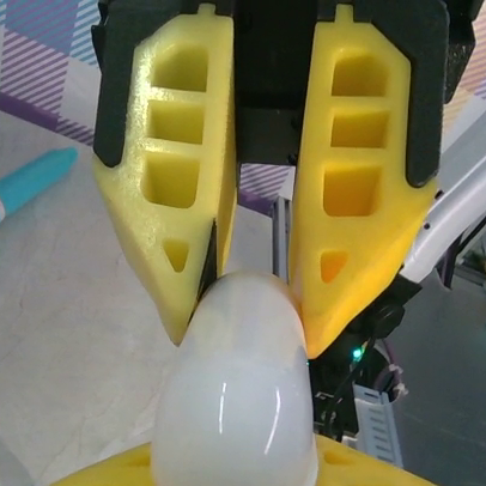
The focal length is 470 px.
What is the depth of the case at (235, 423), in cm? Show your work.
Actual span ≈ 2.1 cm
Endpoints: (155, 423), (313, 423)
Apparent span = 313 - 155 = 158 px
Depth = focal length × actual span / apparent span = 470 × 2.1 / 158 = 6.2 cm
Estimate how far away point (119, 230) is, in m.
0.095
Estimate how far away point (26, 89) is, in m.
0.673
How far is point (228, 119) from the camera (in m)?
0.092
